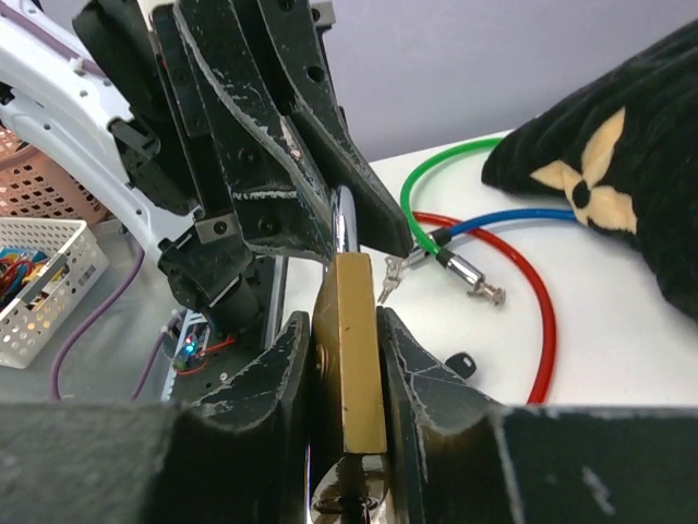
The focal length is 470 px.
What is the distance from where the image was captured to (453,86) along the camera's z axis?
0.70 meters

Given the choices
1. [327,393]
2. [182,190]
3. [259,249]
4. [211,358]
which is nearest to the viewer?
[327,393]

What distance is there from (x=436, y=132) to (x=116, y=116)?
1.736 ft

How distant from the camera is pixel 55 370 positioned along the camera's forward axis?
1.937 feet

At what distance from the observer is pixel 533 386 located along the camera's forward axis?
1.359 ft

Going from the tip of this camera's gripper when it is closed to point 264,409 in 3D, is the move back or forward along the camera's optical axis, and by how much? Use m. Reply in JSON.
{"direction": "back", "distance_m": 0.078}

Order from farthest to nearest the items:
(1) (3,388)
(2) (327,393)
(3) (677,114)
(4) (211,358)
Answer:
1. (1) (3,388)
2. (4) (211,358)
3. (3) (677,114)
4. (2) (327,393)

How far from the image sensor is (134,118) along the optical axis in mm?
315

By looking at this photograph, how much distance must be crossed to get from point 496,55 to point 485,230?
27.9 cm

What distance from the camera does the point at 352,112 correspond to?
0.72m

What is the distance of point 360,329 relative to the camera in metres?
0.10

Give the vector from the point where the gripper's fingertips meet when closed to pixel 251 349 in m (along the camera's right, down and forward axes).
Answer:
(-0.109, 0.081, 0.379)

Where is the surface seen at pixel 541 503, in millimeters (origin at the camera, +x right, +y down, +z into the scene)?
(12, 16, 30)

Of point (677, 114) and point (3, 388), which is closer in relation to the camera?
point (677, 114)

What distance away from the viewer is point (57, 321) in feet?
2.13

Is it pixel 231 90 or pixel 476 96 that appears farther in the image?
pixel 476 96

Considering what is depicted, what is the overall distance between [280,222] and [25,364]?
0.59 m

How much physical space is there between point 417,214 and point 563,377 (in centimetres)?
27.4

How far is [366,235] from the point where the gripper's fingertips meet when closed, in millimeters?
27

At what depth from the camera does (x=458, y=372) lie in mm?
431

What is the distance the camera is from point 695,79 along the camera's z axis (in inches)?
15.46

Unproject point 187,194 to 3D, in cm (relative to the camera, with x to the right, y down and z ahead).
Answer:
(-10.7, -4.4, 31.2)

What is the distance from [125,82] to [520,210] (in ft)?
1.44

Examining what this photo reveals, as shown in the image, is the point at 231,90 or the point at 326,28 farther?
the point at 326,28

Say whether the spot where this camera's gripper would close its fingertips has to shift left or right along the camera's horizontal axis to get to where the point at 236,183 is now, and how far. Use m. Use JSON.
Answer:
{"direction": "left", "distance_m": 0.046}

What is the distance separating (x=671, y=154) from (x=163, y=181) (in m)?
0.41

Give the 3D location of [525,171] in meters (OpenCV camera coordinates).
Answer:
(0.211, -0.108, 0.561)
